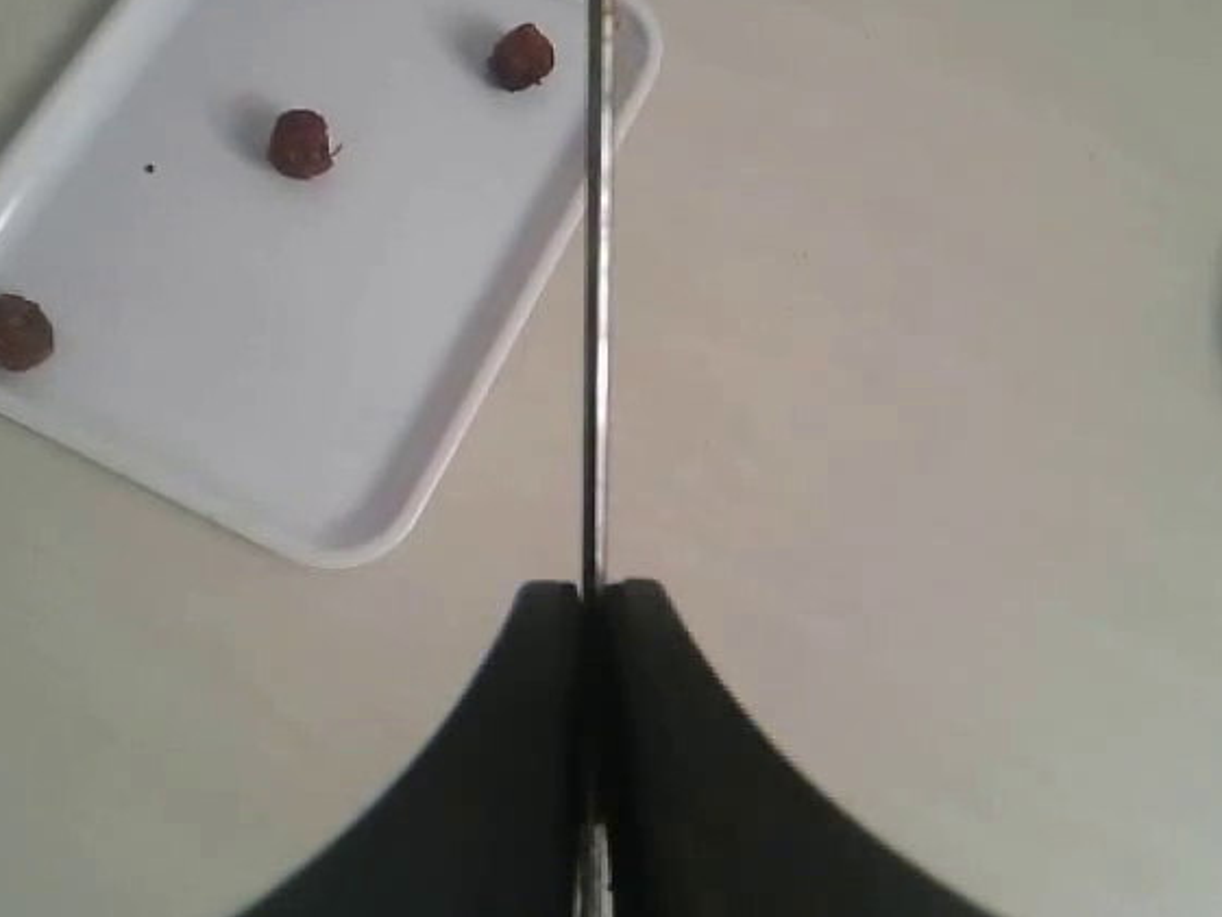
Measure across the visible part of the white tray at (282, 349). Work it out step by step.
Actual span ≈ 19.5 cm
Opposite edges: (67, 72), (527, 317)
Apparent span = √((527 - 67)² + (317 - 72)²) = 521 px
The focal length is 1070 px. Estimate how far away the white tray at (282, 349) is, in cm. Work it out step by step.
Distance = focal length × actual span / apparent span = 1070 × 19.5 / 521 = 40.0 cm
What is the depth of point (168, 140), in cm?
41.1
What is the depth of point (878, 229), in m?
0.44
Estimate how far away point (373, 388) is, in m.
0.39
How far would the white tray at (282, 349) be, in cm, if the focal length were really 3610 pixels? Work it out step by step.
Distance = focal length × actual span / apparent span = 3610 × 19.5 / 521 = 135.1 cm
